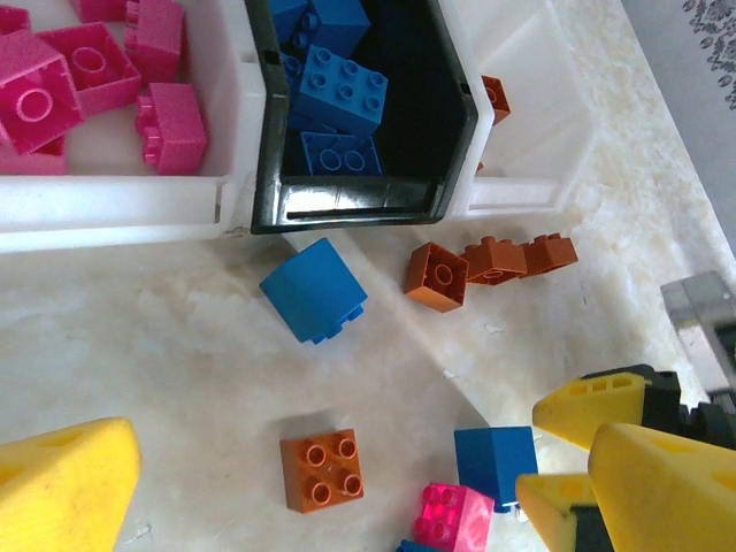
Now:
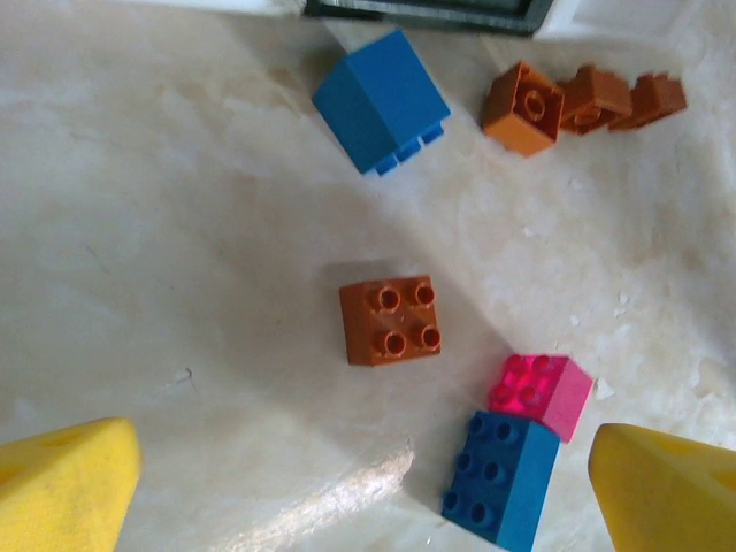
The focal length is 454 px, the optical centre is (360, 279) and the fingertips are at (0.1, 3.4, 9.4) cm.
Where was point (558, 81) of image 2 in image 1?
[468, 246]
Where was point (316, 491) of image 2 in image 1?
out of view
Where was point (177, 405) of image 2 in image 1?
out of view
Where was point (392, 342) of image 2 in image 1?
[319, 492]
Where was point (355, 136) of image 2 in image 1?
[293, 316]
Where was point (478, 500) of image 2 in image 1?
out of view
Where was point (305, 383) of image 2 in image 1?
[249, 528]
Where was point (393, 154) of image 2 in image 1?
[323, 333]
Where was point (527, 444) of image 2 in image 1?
out of view
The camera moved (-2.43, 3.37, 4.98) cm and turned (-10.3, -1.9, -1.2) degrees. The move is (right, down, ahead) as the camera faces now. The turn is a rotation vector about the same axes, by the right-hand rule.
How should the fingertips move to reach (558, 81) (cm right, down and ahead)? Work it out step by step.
Match in image 1: (468, 246)
Lens distortion: small
Without the rotation = (468, 246) rotated by (10.3, 1.9, 1.2) degrees = (489, 164)
Parallax in y = 164 − 81 = 83 px
Pixels from centre = 164 − 279 = -115 px
Depth = (focal length × move down − pixels from centre × move ahead) ÷ parallax = (454 × 3.37 − (-115) × 4.98) ÷ 83 = (1529.98 − (-572.7)) ÷ 83 = 2102.68 ÷ 83 = 25.3 cm
Right of the camera ≈ 11.2 cm
Down from the camera ≈ -11.2 cm
Offset = (right, down, depth) − fingertips = (11.2, -11.2, 25.3) − (0.1, 3.4, 9.4) = (11.1, -14.6, 15.9) cm
Between the fingers? no
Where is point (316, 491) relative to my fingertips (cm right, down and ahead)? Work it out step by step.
Match in image 1: out of view, so can't triangulate
Depth by eye ≈ 16.6 cm
Right of the camera = (x − centre x) × depth ÷ focal length = (316 − 360) × 16.6 ÷ 454 = -1.6 cm
Down from the camera = (y − centre y) × depth ÷ focal length = (491 − 279) × 16.6 ÷ 454 = 7.8 cm
Offset = (right, down, depth) − fingertips = (-1.6, 7.8, 16.6) − (0.1, 3.4, 9.4) = (-1.7, 4.4, 7.2) cm
Between the fingers? no
